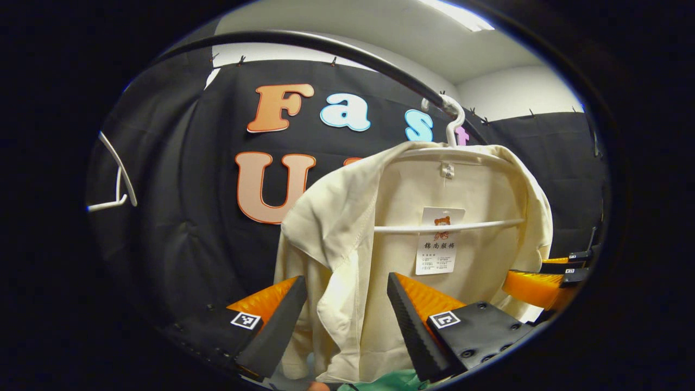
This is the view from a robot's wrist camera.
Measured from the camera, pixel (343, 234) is 15.4 centimeters away.
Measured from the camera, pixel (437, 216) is 16.9 centimeters away.
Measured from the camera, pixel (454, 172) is 16.9 centimeters away.
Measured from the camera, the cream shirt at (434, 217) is 16.9 centimeters away.
